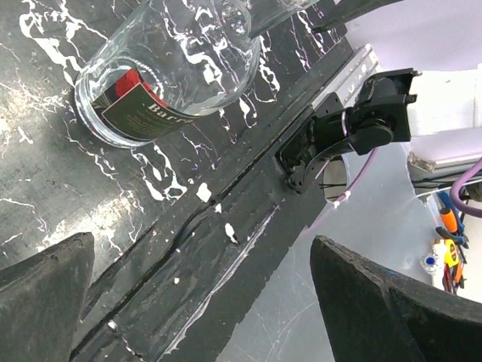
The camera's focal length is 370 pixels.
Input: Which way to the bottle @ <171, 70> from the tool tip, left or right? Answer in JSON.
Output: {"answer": "left"}
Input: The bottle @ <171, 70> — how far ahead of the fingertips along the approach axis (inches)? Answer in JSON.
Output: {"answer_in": 5}
